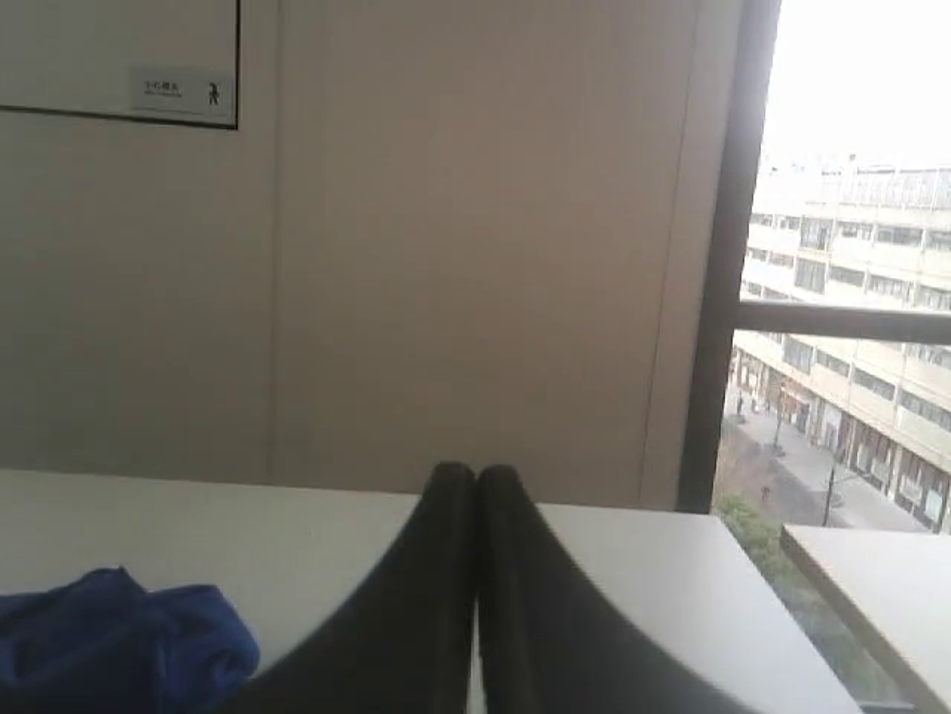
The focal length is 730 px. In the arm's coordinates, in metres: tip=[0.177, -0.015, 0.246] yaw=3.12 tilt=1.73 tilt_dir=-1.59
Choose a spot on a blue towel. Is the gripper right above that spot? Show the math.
Blue towel: at (119, 643)
Where the gripper would land: below the image
Offset right in the image ≈ -0.174 m
Offset up in the image ≈ 0.237 m
Image right, in the arm's axes = (cos(yaw), sin(yaw)) = (cos(3.12), sin(3.12)) = (-1.000, 0.022)
Image up, in the arm's axes = (-sin(yaw), cos(yaw)) = (-0.022, -1.000)
Move = offset right × image right + offset up × image up = -0.174 × (-1.000, 0.022) + 0.237 × (-0.022, -1.000) = (0.169, -0.241) m
Goal = tip + move = (0.177, -0.015) + (0.169, -0.241) = (0.346, -0.256) m
Length of the move = √(0.169² + (-0.241)²) = 0.294 m
Lined up (within 0.02 m)? 0.294 ≥ 0.02, so no
